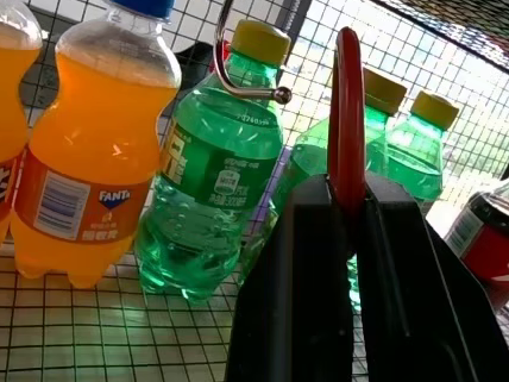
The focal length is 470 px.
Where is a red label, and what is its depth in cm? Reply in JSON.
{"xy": [66, 207], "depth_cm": 21.7}
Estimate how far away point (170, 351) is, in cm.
23.3
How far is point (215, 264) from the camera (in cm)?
26.3
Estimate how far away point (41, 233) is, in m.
0.219
